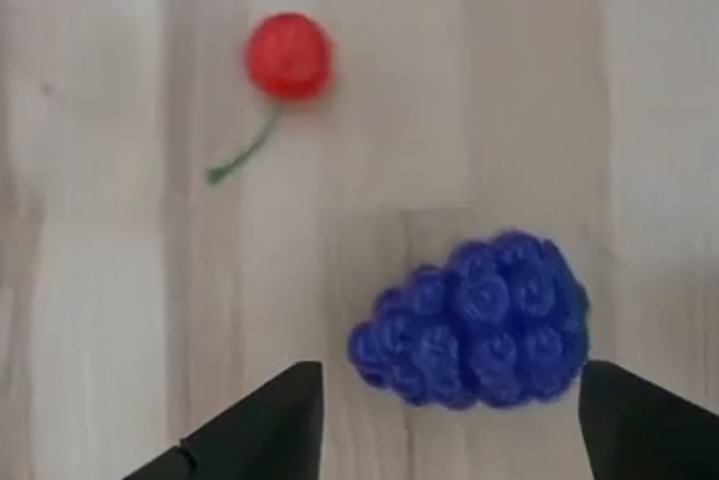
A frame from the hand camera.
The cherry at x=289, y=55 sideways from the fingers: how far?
4.1 centimetres to the left
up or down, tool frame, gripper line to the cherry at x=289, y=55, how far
5.3 centimetres up
